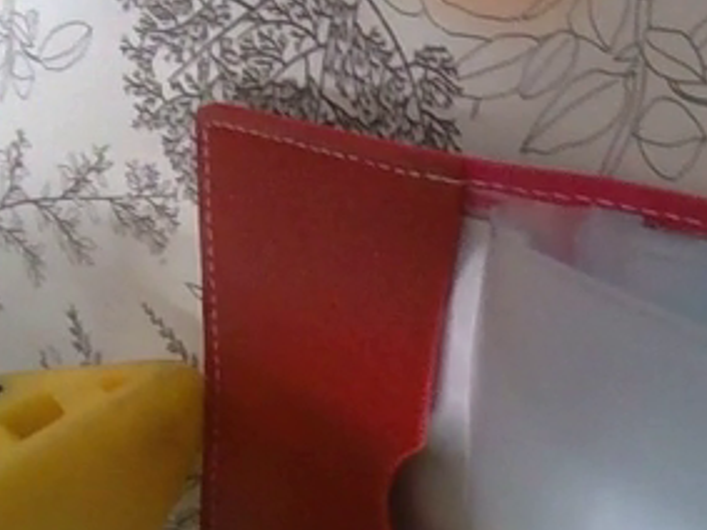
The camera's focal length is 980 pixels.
Q: What's the z-distance of the point at 341,208 from the camera?
A: ~15.1 centimeters
Q: Quick one: depth of the point at 318,383?
A: ~16.2 centimeters
Q: Ranking the point at 348,466 and the point at 573,366 by distance from the camera, which comes out farther?
A: the point at 348,466
Q: i need the depth for the point at 395,263
A: ~14.5 centimeters
